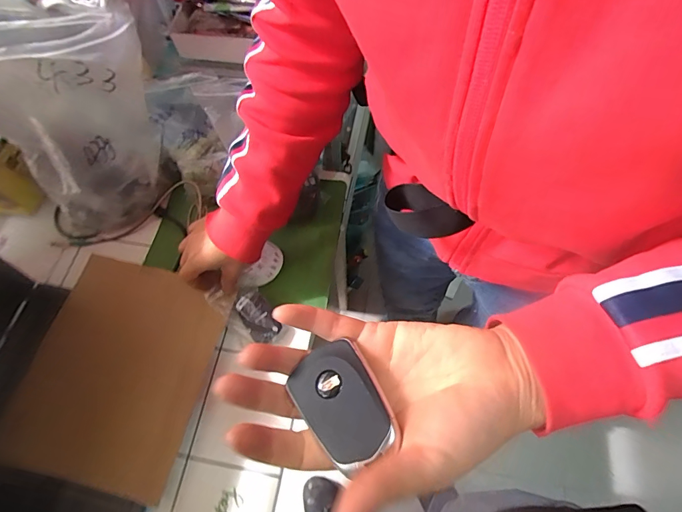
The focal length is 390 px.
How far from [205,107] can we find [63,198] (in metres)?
0.212

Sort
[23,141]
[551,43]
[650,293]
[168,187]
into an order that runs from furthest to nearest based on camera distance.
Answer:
[168,187]
[23,141]
[650,293]
[551,43]

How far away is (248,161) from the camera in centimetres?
38.0

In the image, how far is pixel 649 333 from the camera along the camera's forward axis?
17.1 centimetres

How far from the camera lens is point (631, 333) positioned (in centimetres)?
17.3

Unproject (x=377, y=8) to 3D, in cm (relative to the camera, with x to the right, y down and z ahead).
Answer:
(1.6, -11.0, 17.3)

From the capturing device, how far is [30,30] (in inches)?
13.26

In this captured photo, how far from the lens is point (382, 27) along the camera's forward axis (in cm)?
17.7

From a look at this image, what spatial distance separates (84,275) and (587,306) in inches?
20.93

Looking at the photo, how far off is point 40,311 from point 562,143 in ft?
1.878

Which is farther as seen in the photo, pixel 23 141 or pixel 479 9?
pixel 23 141

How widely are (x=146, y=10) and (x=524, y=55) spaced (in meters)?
0.449

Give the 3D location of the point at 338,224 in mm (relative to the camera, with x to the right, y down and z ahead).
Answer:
(-4, -44, 538)

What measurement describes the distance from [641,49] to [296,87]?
263mm

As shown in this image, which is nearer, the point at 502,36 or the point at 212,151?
the point at 502,36

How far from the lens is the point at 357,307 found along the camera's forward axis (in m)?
1.220

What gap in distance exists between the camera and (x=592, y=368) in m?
0.179

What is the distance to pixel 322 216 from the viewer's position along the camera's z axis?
53.5cm

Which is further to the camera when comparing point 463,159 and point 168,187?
point 168,187

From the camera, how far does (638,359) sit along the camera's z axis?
171 mm

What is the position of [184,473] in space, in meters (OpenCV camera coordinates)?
(-0.166, 0.231, 0.414)

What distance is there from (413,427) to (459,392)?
1.06 inches

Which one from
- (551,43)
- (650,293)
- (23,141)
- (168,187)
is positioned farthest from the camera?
(168,187)
